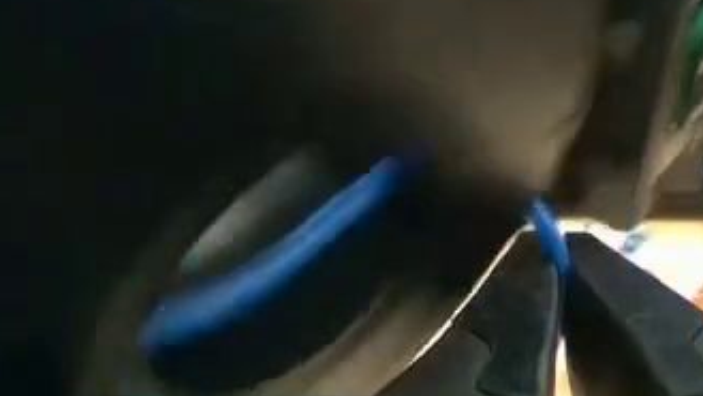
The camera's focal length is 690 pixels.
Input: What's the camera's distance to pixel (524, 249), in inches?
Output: Depth: 3.7 inches.
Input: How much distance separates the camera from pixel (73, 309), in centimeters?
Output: Maybe 7.2 centimeters.
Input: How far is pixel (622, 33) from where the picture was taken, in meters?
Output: I'd estimate 0.088 meters.
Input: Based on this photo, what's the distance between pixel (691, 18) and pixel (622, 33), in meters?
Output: Roughly 0.009 meters in a straight line.
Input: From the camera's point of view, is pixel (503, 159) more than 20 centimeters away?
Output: No
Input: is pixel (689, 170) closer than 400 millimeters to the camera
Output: No
